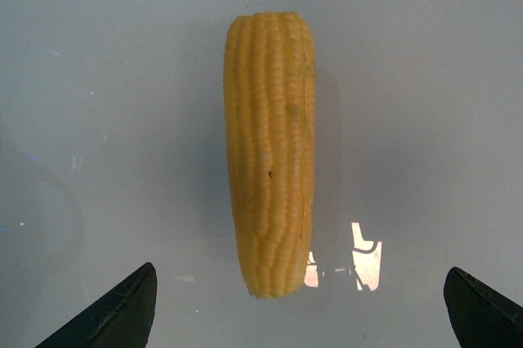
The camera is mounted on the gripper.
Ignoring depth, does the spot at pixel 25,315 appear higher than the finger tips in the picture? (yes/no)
no
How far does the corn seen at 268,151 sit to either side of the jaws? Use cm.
left: 0.9 centimeters
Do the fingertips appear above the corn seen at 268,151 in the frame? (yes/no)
no
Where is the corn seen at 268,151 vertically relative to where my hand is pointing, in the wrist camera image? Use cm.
up: 0.4 centimeters
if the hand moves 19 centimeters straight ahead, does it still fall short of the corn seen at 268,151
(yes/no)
no
